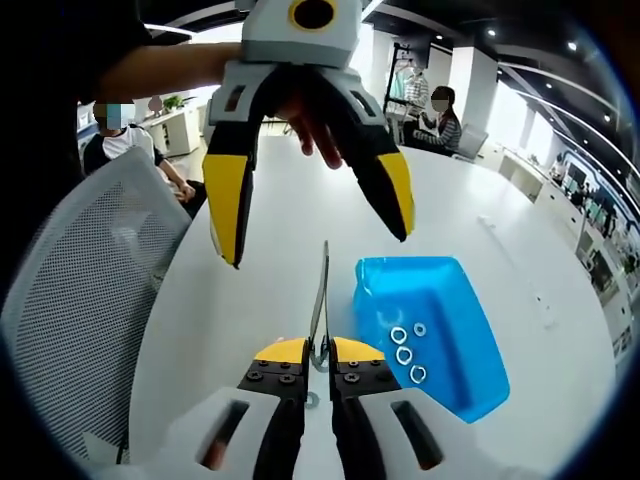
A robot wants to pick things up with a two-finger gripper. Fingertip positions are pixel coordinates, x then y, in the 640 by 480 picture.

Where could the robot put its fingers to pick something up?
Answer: [[314, 261], [335, 261]]

